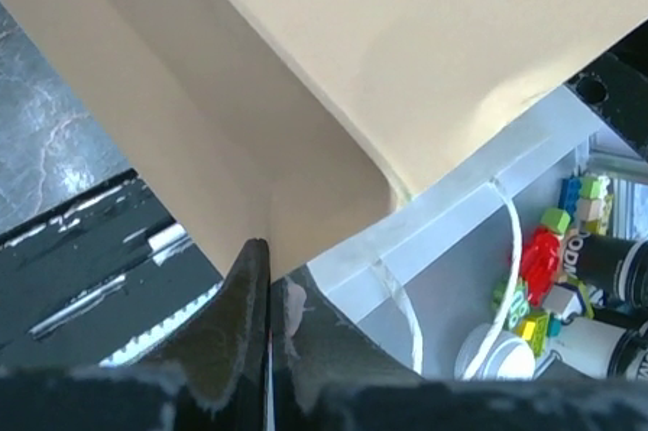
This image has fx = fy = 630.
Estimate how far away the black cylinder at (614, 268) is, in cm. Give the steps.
Physical size ≈ 7.0 cm
Opposite edges: (611, 292), (619, 239)
Size in the image = √((619 - 611)² + (292 - 239)²) = 54 px
Distance from the camera = focal length · physical size / size in the image = 630 · 7.0 / 54 = 81.7 cm
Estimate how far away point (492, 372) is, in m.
0.74
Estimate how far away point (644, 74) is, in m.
0.18
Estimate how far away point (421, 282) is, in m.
0.68
